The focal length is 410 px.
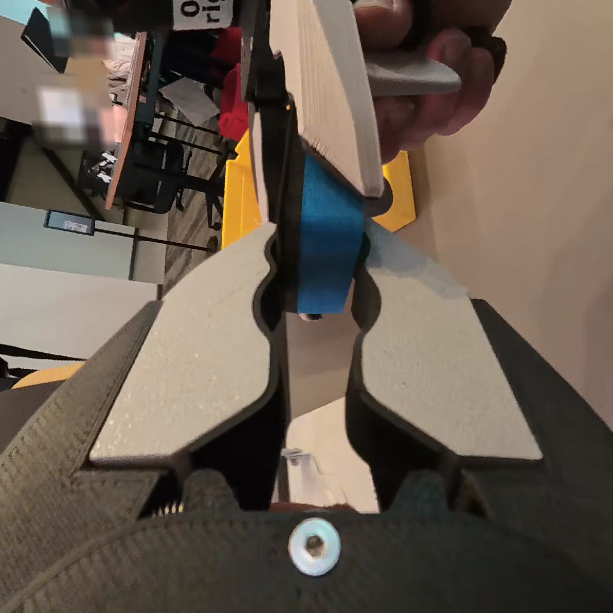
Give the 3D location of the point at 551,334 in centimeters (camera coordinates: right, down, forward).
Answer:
(16.3, 1.6, 27.3)

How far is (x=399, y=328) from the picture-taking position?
86 mm

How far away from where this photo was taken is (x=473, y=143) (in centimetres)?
33.8

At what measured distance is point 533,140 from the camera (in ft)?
0.95

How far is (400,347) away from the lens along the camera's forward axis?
8.2cm

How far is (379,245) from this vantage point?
11.0 cm

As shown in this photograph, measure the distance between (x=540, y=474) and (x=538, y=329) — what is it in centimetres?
25.2

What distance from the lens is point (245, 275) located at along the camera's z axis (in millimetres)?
101

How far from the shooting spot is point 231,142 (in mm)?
3444

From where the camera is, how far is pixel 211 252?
11.184 ft

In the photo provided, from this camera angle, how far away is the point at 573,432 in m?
0.07

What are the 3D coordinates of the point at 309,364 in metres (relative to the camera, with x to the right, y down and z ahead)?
(0.006, 0.068, 0.544)

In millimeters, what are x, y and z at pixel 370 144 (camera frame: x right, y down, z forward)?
(16, -39, 94)
